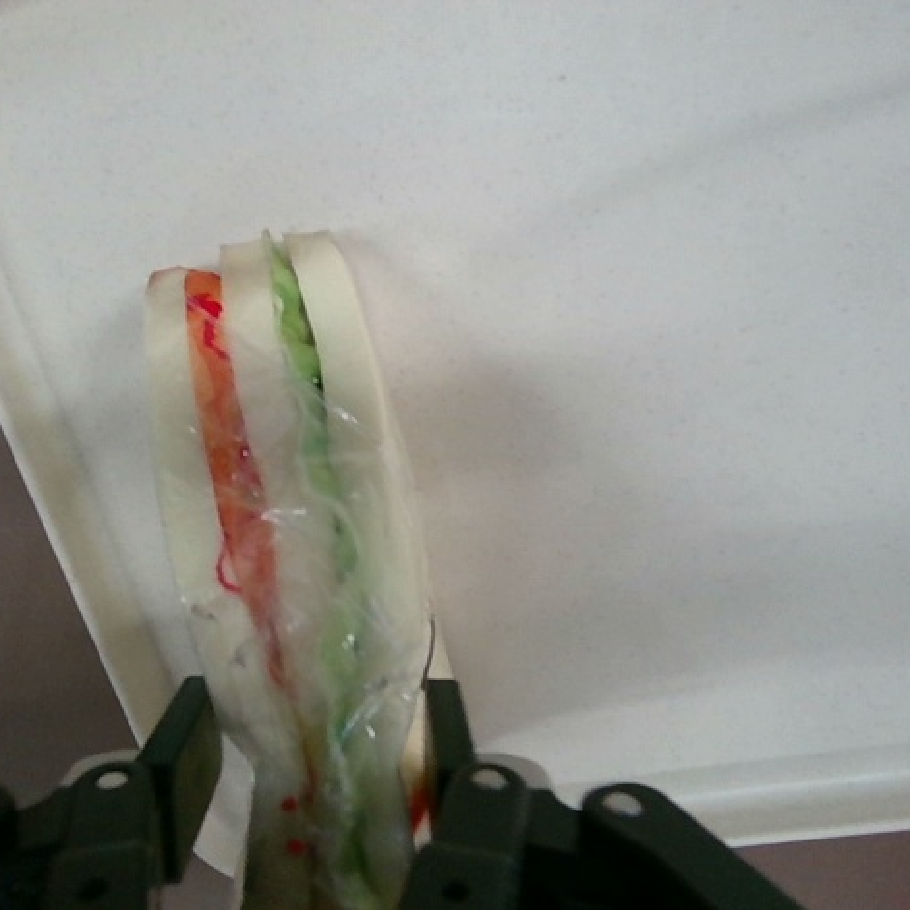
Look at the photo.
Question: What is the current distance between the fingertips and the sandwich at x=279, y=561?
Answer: Approx. 0.046 m

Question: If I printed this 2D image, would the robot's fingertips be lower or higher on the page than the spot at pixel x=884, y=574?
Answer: Lower

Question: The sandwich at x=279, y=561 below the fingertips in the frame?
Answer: No

